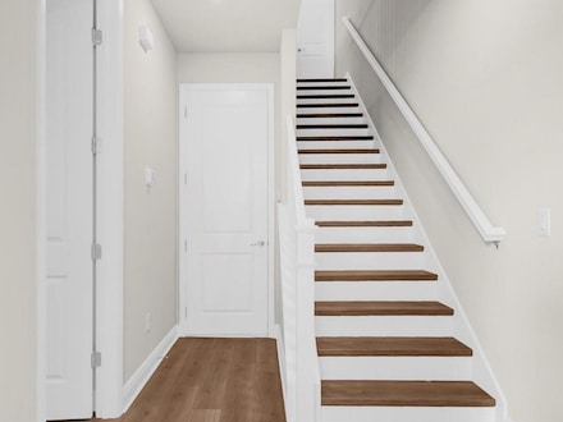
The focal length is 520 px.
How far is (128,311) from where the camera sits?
3.06m

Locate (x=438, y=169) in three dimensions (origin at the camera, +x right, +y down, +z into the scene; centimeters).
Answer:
(99, -26, 339)

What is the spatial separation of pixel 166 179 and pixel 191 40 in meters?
1.26

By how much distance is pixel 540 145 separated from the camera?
235cm

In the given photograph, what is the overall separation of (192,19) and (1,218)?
3.00 m

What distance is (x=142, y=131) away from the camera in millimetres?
3434

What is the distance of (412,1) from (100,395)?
11.6ft

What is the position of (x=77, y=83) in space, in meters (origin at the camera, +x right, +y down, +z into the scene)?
(-1.09, -0.68, 2.72)

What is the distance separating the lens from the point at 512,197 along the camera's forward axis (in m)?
2.59

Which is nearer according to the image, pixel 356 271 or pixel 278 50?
pixel 356 271

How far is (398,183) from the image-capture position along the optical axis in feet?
14.5

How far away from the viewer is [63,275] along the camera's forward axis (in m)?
2.72

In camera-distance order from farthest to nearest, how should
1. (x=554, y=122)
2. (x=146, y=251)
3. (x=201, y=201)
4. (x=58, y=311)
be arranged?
(x=201, y=201)
(x=146, y=251)
(x=58, y=311)
(x=554, y=122)

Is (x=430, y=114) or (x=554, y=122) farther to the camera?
(x=430, y=114)

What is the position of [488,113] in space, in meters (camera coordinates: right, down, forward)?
(1.08, -0.52, 2.85)

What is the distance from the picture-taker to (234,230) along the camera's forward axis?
15.9 feet

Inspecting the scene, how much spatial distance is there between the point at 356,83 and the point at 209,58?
1.95 metres

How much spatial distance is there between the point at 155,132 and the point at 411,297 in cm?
217

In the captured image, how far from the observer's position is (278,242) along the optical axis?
182 inches

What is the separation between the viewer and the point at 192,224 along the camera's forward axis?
190 inches

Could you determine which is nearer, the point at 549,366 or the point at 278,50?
the point at 549,366

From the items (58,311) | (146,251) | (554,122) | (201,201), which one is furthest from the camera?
(201,201)

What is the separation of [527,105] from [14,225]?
7.19 feet
